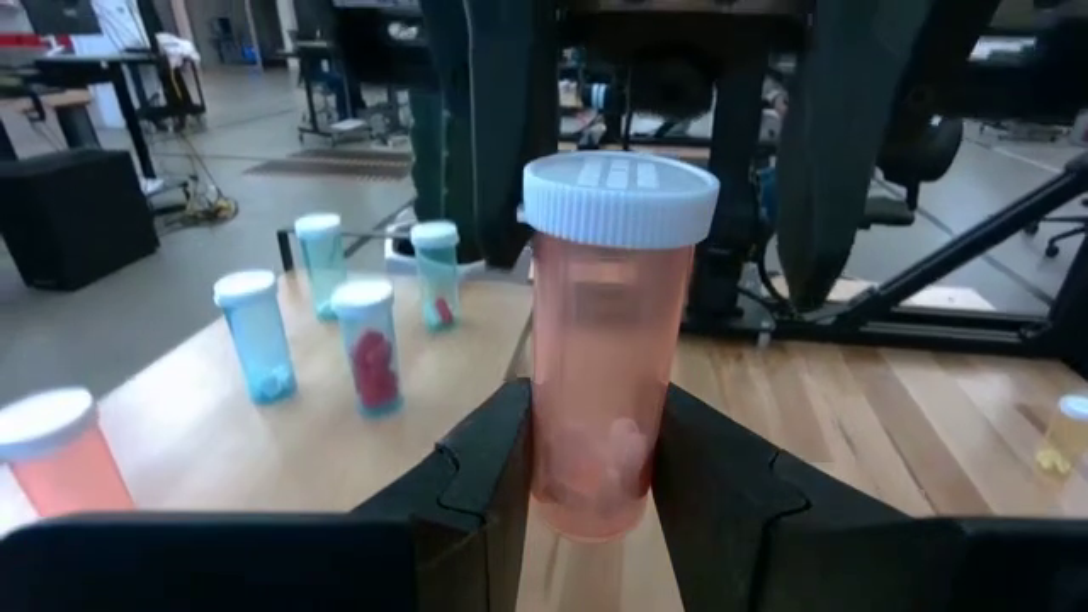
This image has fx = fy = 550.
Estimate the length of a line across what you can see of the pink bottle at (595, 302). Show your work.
True span ≈ 6.4 cm
Edges: (548, 521), (627, 154)
Span in the image = √((627 − 548)² + (521 − 154)²) = 375 px
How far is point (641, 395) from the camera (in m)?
0.087
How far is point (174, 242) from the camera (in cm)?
316.2
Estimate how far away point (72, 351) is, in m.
2.140
